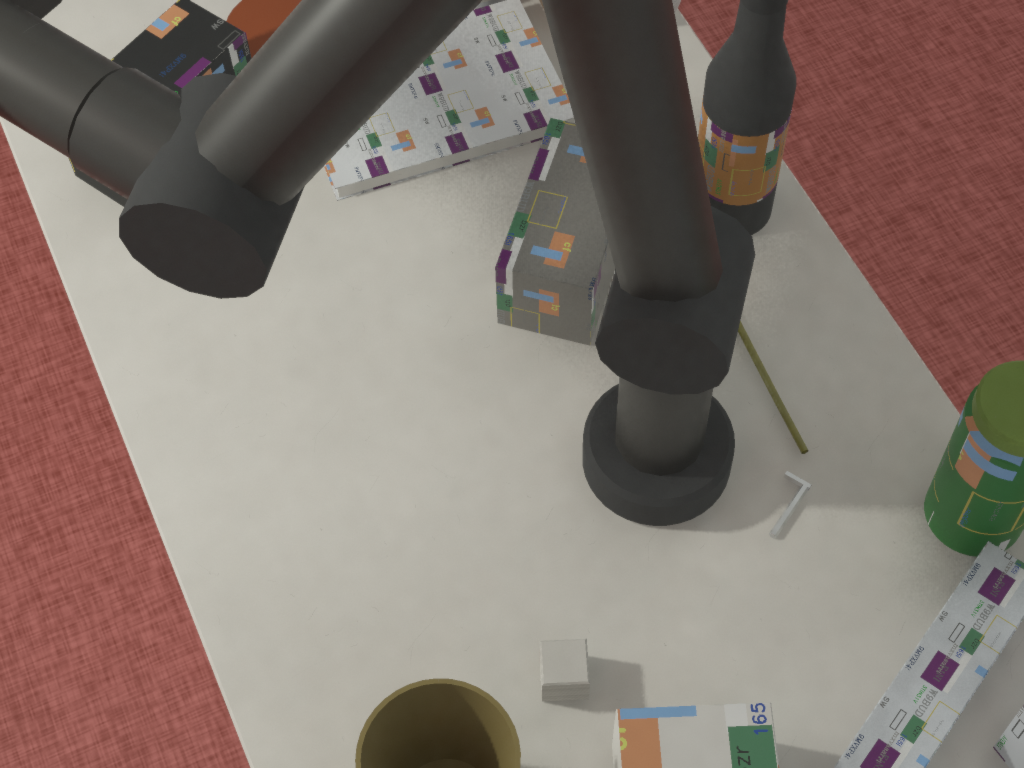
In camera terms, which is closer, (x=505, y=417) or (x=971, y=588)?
(x=971, y=588)

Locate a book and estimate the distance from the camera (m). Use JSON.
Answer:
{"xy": [458, 105], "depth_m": 1.247}

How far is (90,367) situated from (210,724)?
0.461 metres

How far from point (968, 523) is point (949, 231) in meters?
1.014

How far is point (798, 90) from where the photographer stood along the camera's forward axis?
82.37 inches

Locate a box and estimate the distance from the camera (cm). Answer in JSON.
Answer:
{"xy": [555, 246], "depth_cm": 111.1}

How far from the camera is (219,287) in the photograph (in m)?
0.819

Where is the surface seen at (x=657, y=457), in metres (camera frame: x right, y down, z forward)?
(0.091, 0.046, 1.041)

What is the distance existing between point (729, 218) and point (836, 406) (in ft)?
0.807

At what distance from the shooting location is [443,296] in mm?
1176

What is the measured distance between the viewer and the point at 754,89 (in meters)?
1.068

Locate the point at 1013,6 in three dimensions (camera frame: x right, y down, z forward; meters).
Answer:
(0.654, -0.492, 2.159)

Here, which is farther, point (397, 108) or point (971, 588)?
point (397, 108)

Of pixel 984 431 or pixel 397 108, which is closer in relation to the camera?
pixel 984 431

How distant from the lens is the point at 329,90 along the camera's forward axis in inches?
29.01

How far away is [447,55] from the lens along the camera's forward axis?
4.175 feet

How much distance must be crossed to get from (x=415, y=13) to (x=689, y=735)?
0.450 metres

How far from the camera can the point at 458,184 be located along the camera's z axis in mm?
1227

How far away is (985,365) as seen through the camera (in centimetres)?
188.0
